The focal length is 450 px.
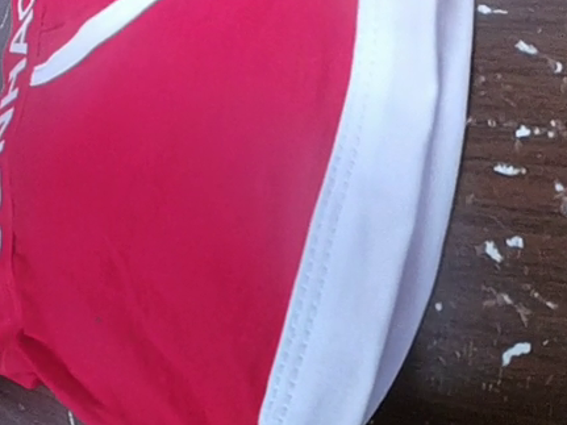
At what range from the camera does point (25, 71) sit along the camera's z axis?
0.17 metres

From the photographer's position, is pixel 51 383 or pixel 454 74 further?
pixel 51 383

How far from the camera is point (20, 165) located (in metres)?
0.15

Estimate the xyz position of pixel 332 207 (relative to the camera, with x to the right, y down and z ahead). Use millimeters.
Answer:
(10, -1, 90)

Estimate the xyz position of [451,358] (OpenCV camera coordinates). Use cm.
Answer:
(3.3, 2.9, 8.1)

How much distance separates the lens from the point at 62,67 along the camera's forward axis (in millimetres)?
151

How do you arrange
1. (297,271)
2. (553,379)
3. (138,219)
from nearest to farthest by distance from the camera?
(553,379) → (297,271) → (138,219)

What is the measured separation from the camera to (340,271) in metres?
0.09

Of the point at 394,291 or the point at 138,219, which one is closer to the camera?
the point at 394,291

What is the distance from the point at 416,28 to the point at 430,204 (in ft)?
0.12

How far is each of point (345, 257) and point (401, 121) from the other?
0.096 ft

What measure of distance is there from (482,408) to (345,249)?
4.3 cm

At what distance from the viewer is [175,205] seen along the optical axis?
0.11 metres

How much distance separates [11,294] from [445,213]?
15.7 cm

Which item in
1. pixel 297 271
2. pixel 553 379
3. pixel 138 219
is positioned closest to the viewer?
pixel 553 379

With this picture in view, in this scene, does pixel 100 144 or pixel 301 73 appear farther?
pixel 100 144

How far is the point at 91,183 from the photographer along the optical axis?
13.1 cm

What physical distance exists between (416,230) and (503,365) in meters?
0.03

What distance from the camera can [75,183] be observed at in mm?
135

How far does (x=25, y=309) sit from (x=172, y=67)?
0.10 m

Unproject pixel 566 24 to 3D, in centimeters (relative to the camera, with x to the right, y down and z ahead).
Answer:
(5.9, -4.0, 7.5)

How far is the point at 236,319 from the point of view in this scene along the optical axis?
0.329 feet

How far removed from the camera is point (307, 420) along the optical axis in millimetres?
85
